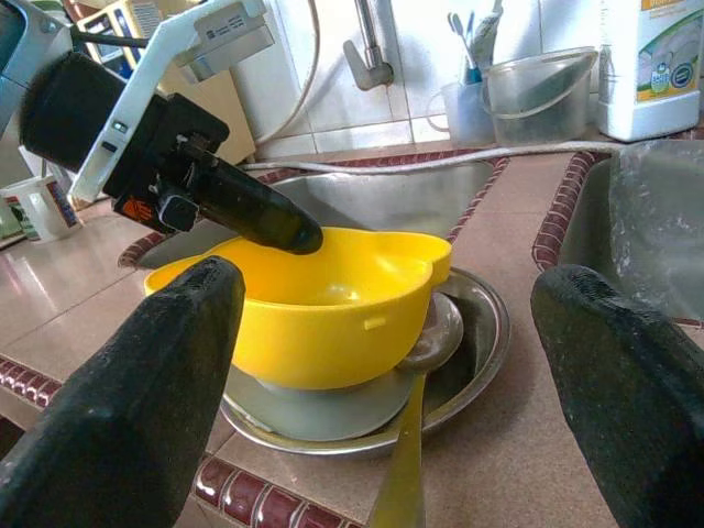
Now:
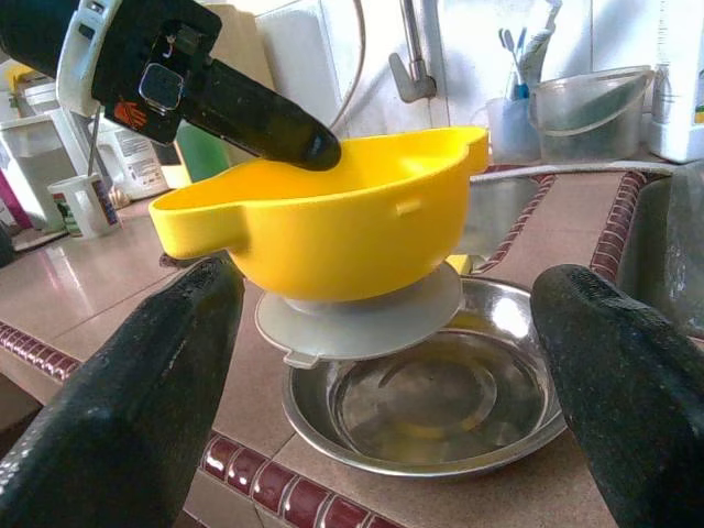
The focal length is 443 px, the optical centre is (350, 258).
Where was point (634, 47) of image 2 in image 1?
[579, 28]
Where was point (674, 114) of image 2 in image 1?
[618, 94]
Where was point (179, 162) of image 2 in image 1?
hidden
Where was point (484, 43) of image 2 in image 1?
[434, 28]
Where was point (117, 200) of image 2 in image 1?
[77, 202]
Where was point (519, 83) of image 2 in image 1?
[471, 67]
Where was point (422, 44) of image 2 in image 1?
[377, 30]
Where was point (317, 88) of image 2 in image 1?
[275, 78]
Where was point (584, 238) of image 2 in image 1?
[531, 219]
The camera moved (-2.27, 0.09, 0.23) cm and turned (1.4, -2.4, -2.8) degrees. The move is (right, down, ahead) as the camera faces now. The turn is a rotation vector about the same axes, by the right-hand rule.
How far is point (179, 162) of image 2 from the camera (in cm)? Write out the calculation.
Match in image 1: hidden, so can't triangulate
Depth: about 76.8 cm
